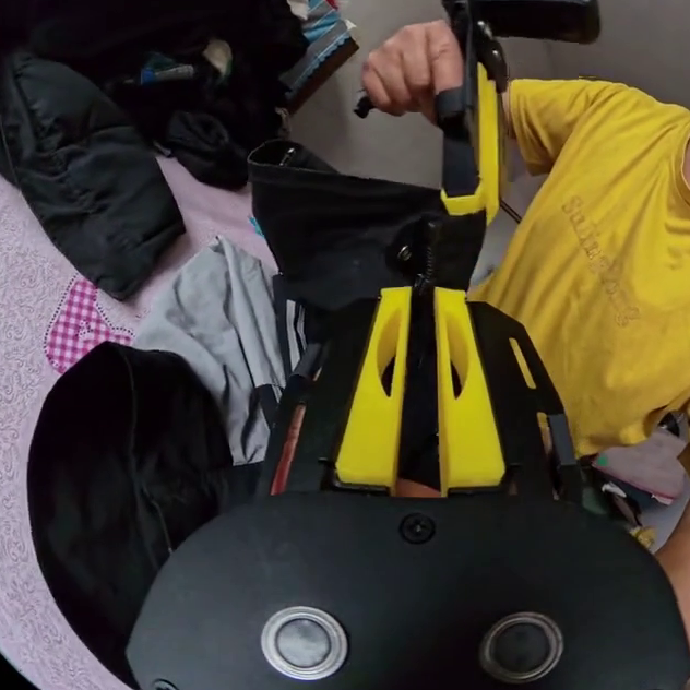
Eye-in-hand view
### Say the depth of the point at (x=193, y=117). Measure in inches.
17.0

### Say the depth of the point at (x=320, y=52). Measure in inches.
43.2

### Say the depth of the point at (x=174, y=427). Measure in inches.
7.9

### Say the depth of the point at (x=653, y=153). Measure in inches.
7.4

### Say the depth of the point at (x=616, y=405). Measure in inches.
10.5

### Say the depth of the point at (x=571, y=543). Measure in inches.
1.6

